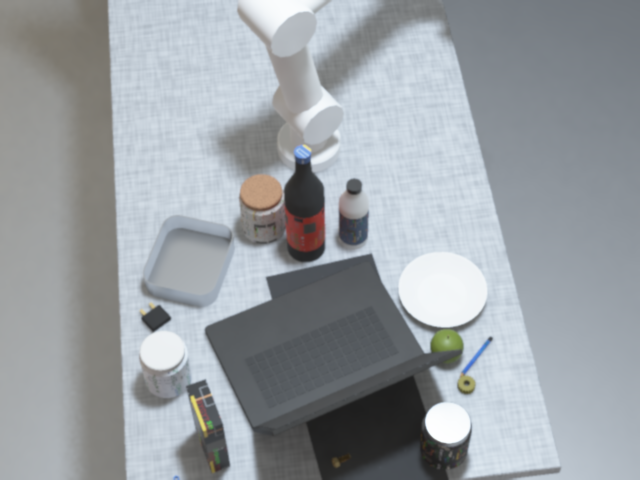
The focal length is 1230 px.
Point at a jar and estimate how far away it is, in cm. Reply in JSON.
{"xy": [165, 364], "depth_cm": 215.5}
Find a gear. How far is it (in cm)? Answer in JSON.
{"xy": [466, 388], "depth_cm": 222.4}
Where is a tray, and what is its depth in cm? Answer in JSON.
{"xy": [189, 260], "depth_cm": 240.3}
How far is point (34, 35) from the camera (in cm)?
380.8
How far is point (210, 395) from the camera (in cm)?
204.8
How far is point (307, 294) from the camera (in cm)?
234.3
